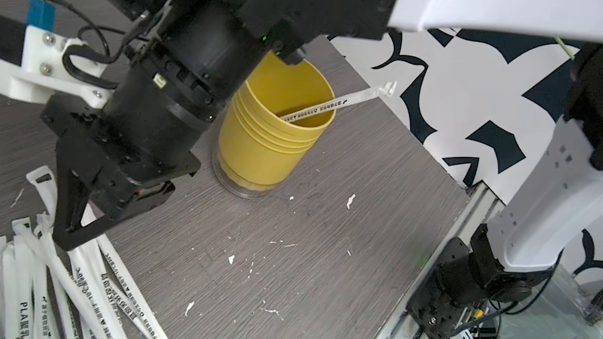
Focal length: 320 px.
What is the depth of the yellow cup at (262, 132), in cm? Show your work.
Actual size ≈ 18.1 cm
Edge pixels: (222, 183), (315, 68)
Size in the image = √((315 - 222)² + (183 - 68)²) = 148 px
Depth = focal length · actual size / size in the image = 320 · 18.1 / 148 = 39.1 cm
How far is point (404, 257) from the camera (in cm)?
52.0
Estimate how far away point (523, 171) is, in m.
0.660
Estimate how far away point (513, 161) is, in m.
0.665
